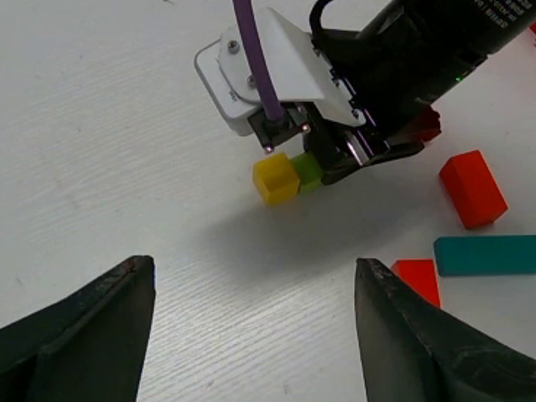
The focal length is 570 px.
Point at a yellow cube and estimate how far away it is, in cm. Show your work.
Pixel: (275, 171)
Opposite edges: (265, 158), (286, 200)
Span in pixels = sqrt((286 - 265)^2 + (200 - 158)^2) = 47 px
True span: about 3.3 cm
Depth = focal length * true span / span in pixels = 570 * 3.3 / 47 = 40.0 cm
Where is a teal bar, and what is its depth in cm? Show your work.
Pixel: (459, 254)
Opposite edges: (489, 235), (490, 274)
Span in pixels = sqrt((490 - 489)^2 + (274 - 235)^2) = 39 px
True span: about 2.8 cm
Depth = focal length * true span / span in pixels = 570 * 2.8 / 39 = 40.9 cm
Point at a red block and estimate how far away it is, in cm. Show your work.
Pixel: (468, 182)
Opposite edges: (456, 157), (489, 223)
Span in pixels = sqrt((489 - 456)^2 + (223 - 157)^2) = 74 px
True span: about 5.3 cm
Depth = focal length * true span / span in pixels = 570 * 5.3 / 74 = 40.8 cm
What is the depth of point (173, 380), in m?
0.361
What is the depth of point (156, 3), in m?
0.481
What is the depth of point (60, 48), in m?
0.455
